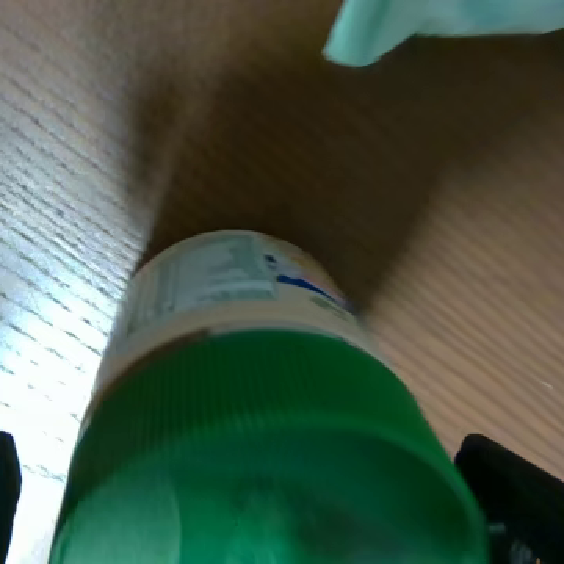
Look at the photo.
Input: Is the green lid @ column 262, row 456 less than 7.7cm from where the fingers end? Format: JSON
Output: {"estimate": true}
